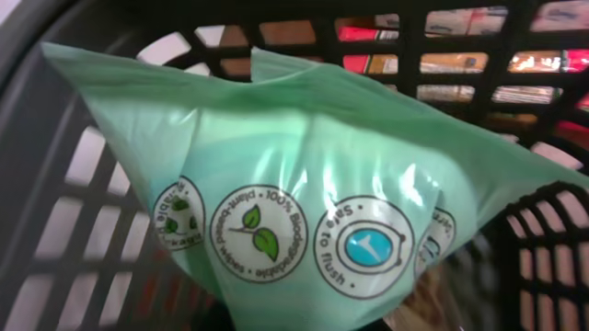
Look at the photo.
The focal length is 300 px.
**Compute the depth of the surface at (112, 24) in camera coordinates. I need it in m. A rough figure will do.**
0.14 m

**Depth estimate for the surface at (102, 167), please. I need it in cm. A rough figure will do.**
16 cm

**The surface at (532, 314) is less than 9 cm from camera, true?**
no

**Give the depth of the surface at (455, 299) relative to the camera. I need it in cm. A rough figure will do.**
24 cm

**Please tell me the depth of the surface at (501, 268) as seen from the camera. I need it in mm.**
247 mm

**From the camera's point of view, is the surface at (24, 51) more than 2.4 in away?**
yes

